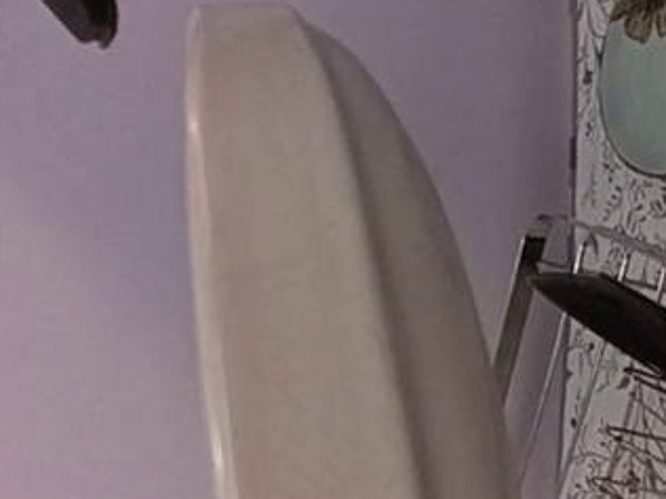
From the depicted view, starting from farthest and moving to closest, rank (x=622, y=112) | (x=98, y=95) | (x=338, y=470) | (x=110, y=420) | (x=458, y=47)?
(x=458, y=47) → (x=98, y=95) → (x=110, y=420) → (x=622, y=112) → (x=338, y=470)

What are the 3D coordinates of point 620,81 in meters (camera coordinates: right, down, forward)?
(0.200, -0.120, 0.468)

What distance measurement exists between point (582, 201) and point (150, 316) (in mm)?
352

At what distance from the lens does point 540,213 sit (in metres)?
0.608

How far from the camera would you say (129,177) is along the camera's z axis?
54.6 cm

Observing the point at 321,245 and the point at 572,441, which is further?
the point at 572,441

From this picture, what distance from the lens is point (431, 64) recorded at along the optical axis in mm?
621

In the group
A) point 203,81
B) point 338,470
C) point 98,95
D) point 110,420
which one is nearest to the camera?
point 338,470

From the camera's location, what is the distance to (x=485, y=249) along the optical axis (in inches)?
23.22

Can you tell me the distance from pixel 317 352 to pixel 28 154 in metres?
0.544

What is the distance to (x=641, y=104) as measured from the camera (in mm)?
443

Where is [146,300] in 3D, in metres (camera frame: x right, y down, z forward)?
(-0.140, 0.037, 0.527)

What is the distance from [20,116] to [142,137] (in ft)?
0.342

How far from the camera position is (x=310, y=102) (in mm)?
67

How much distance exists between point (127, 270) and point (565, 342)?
348mm

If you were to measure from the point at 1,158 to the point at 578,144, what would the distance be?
1.554 ft

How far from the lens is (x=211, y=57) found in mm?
74

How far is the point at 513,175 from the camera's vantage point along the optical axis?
611 mm

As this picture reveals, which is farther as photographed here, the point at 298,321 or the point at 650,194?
the point at 650,194

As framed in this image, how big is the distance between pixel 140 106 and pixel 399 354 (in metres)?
0.546

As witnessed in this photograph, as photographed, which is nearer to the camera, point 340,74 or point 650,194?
point 340,74

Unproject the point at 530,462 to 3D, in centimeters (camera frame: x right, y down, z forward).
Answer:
(16.1, 17.8, 56.5)

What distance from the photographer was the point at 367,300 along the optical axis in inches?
2.15
